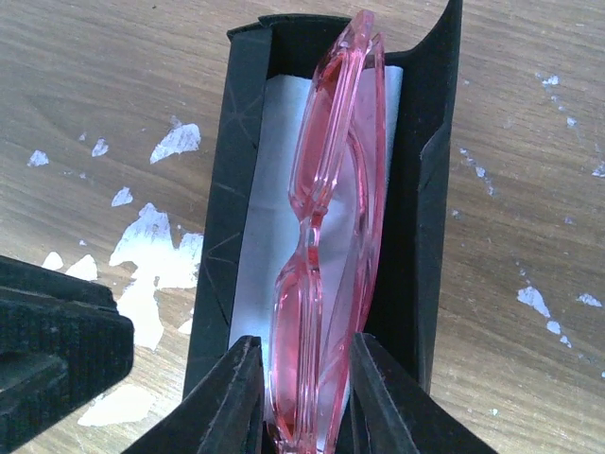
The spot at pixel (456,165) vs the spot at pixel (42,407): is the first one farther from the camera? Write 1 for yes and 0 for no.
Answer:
1
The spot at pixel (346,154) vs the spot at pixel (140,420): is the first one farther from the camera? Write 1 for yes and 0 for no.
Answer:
0
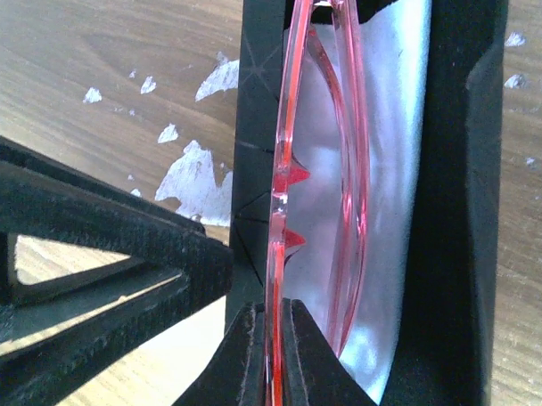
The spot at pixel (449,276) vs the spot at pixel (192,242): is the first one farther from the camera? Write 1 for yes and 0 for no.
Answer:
1
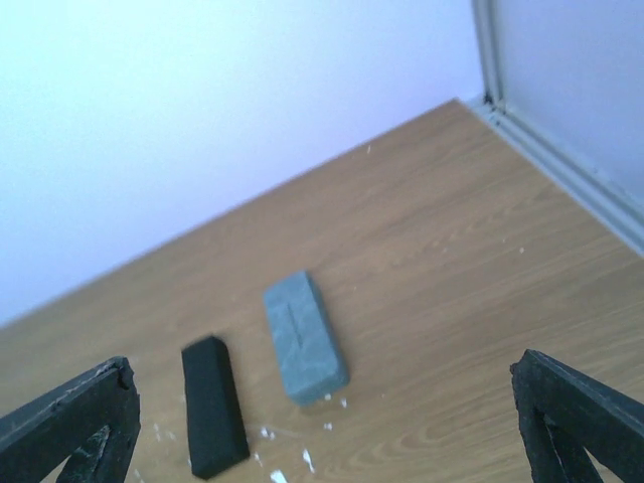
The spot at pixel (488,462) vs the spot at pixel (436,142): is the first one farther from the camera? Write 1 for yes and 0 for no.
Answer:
0
